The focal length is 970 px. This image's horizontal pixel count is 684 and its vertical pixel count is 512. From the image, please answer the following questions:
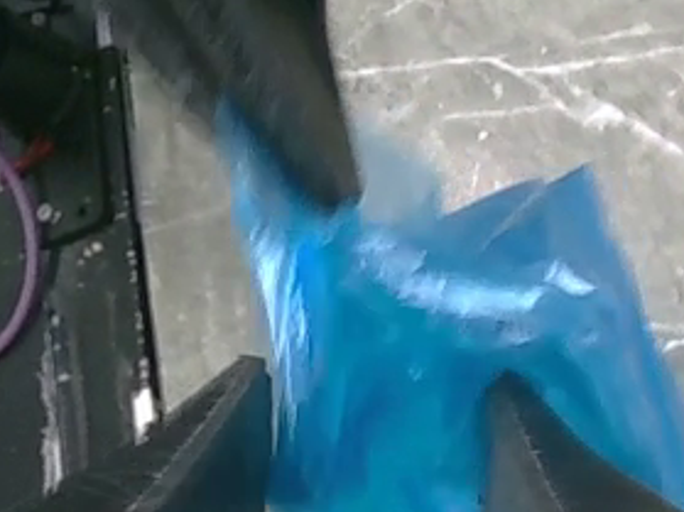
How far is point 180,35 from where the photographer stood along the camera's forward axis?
12.3 cm

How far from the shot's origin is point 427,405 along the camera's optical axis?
15.1 cm

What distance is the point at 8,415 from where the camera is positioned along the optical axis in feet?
1.855

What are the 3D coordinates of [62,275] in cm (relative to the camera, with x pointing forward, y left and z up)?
(57.4, 16.2, -1.1)

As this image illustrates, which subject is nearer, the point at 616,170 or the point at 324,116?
the point at 324,116

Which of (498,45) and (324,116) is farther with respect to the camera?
(498,45)

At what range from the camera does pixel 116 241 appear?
561mm

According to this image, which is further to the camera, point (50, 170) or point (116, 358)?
point (50, 170)

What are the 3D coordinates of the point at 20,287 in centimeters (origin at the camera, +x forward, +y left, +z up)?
(58.4, 19.0, -1.9)

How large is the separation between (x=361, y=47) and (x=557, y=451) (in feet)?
1.423

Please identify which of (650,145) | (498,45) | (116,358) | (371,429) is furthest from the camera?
(116,358)

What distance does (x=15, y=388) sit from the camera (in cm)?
56.8

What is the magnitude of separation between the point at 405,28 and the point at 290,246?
1.265ft

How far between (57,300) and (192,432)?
47.9 cm

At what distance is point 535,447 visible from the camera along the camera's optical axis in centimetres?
10.6

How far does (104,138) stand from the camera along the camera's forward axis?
58.2 centimetres

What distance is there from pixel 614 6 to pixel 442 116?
0.098 m

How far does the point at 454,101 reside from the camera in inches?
18.93

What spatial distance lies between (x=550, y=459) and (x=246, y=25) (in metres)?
0.065

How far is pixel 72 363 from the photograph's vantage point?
0.553 meters

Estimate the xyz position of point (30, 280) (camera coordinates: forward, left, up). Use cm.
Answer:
(56.9, 17.9, -1.4)

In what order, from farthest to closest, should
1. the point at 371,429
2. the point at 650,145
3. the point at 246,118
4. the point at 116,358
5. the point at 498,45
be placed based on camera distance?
the point at 116,358 → the point at 498,45 → the point at 650,145 → the point at 371,429 → the point at 246,118

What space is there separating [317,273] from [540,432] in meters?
0.044
